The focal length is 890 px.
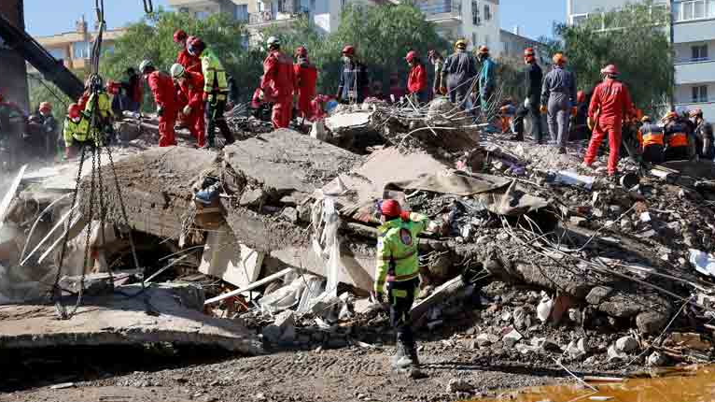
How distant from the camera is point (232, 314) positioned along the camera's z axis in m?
10.9

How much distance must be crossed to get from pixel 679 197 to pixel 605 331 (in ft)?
15.2

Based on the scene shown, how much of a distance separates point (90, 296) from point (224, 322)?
1.49 metres

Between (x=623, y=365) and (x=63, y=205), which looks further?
(x=63, y=205)

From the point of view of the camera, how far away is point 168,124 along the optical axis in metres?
14.0

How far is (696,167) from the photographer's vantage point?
14.7 meters

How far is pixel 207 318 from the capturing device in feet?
30.7

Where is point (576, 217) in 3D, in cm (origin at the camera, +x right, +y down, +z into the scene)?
(276, 21, 1116)

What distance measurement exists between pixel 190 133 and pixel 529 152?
19.4 ft

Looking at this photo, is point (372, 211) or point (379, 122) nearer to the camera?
point (372, 211)

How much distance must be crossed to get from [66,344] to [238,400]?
1.95 metres

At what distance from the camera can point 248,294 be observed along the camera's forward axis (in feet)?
36.7

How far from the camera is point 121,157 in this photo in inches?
541

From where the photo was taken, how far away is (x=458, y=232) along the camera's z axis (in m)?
10.2

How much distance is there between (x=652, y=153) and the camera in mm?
14607

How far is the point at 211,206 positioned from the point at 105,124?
3.08 meters

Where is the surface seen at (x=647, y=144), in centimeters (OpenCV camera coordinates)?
(481, -94, 1465)

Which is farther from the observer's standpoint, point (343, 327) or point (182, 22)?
point (182, 22)

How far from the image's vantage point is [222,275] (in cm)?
1157

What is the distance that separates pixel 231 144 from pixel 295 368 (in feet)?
15.1

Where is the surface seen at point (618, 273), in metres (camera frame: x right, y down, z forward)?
(2.81, 0.78, 9.50)

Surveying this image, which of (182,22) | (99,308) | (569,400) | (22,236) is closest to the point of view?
(569,400)

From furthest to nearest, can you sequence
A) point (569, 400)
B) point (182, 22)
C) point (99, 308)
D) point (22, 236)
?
point (182, 22) → point (22, 236) → point (99, 308) → point (569, 400)
